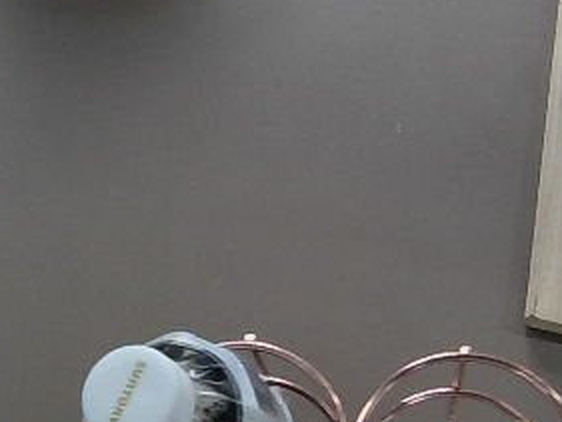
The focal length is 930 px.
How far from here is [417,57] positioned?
0.608m

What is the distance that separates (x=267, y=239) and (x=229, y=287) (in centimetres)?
3.8

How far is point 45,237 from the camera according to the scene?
542mm

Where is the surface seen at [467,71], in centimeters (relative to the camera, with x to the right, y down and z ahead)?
(11.8, -8.9, 60.5)

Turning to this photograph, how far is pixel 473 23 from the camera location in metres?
0.621

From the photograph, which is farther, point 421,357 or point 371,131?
point 371,131

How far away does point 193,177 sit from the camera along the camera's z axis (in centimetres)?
56.3

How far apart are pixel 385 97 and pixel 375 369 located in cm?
17.7

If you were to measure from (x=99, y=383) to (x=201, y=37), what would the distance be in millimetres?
330

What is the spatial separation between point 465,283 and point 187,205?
0.169 m

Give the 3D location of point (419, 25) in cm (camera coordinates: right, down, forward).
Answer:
(8.9, -12.1, 61.8)

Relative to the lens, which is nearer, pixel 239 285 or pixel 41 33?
pixel 239 285

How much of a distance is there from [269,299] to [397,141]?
0.131 meters

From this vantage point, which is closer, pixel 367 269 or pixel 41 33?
pixel 367 269

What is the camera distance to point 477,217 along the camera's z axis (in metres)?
0.562

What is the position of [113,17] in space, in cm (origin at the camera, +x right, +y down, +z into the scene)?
(-10.9, -12.6, 60.9)

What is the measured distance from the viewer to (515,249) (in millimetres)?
555

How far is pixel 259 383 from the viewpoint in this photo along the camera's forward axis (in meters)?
0.354

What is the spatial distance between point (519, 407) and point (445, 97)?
0.199 m

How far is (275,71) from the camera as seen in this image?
59.8 cm

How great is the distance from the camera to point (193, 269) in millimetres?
538
